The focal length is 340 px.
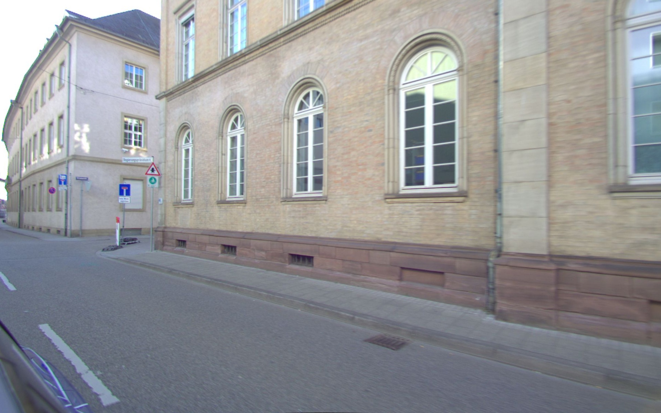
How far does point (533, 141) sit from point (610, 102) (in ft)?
2.96

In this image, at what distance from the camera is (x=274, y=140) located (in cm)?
882

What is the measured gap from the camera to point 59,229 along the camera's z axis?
914 inches

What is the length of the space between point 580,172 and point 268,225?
6.62m

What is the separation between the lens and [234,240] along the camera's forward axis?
32.2ft

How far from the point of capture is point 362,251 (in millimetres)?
6847

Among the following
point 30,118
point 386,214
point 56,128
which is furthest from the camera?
point 30,118

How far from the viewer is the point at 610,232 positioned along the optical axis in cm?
417

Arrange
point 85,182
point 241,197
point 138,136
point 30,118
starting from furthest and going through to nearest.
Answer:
point 30,118, point 138,136, point 85,182, point 241,197

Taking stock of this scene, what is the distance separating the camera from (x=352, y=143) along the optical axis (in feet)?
23.4

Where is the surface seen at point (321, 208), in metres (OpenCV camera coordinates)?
(-0.09, 0.06, 7.70)

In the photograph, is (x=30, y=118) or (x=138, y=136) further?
(x=30, y=118)

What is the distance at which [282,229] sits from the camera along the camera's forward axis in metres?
8.58

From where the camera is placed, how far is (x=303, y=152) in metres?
9.06

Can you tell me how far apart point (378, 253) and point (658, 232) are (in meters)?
3.87

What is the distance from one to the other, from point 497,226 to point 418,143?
2056 millimetres

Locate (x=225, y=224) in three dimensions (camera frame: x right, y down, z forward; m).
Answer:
(-3.02, 0.56, 10.34)

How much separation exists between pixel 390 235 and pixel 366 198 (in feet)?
2.90

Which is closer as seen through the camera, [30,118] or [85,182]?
[85,182]

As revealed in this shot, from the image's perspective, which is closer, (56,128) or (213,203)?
(213,203)

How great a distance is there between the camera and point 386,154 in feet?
21.6

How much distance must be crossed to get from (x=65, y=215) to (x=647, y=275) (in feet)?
89.1

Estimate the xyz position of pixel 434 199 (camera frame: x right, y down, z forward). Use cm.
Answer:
(189, -9, 593)
